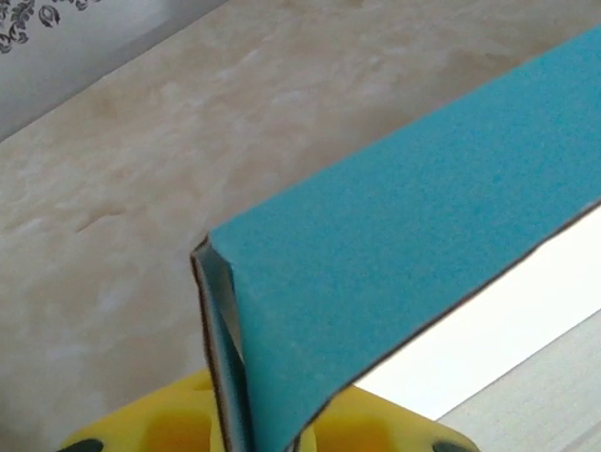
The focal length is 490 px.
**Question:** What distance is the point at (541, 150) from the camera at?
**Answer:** 7.0 cm

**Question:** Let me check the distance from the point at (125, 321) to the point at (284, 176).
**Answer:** 10.8 cm

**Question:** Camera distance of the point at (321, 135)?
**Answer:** 27.3 cm

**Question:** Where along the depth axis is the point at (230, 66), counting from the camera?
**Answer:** 32.2 cm

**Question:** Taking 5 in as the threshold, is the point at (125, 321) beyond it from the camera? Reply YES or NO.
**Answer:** YES

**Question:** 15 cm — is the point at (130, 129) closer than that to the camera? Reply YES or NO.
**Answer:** NO

